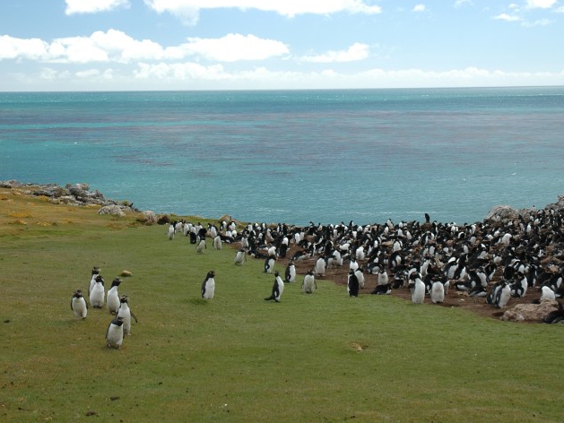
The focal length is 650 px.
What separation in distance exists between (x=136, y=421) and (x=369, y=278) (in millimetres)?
21867

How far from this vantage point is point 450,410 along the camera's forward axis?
547 inches

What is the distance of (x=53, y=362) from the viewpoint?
1631cm

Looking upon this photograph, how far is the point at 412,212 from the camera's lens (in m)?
71.7

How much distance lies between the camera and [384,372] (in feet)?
54.9

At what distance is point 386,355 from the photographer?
18.2 m

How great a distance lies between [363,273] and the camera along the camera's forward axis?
34.4m

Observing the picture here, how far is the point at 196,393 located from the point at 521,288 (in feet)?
57.8

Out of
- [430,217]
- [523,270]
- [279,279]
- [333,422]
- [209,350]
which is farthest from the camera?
[430,217]

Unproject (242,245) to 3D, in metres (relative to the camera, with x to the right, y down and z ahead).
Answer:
(-2.54, 2.17, 42.01)

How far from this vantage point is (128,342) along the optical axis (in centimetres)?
1830

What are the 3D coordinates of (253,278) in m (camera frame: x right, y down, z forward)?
(-1.37, 3.19, 31.03)

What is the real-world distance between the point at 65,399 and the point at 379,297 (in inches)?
664

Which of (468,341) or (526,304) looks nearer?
(468,341)

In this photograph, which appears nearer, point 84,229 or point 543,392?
point 543,392

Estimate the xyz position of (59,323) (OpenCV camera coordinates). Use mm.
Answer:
(-6665, 3348, 19579)

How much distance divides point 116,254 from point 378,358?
2141 centimetres

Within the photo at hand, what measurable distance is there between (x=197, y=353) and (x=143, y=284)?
9652 mm

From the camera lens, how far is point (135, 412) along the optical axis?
13.6 m

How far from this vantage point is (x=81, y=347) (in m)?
17.5

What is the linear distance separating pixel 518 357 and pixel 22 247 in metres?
27.0

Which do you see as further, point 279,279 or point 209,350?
point 279,279

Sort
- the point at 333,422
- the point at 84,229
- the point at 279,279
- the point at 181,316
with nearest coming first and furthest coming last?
1. the point at 333,422
2. the point at 181,316
3. the point at 279,279
4. the point at 84,229
